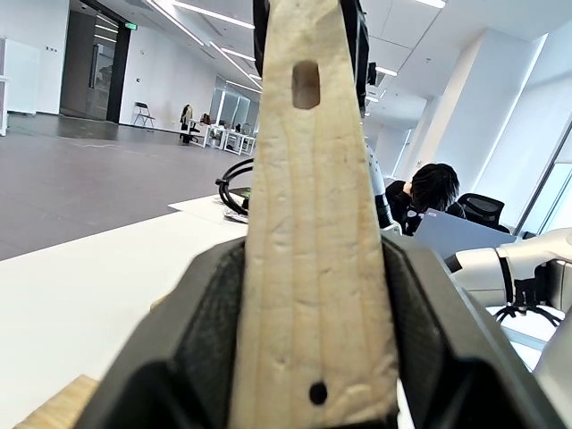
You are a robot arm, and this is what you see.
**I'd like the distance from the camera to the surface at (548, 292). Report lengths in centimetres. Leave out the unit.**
32.5

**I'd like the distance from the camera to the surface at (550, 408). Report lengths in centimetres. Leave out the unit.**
4.3

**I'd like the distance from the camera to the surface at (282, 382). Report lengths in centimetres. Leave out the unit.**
6.5

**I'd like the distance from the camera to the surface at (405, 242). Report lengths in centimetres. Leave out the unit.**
7.5

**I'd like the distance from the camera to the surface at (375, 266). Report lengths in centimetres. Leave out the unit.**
7.3

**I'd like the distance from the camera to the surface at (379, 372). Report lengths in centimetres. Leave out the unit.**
6.4

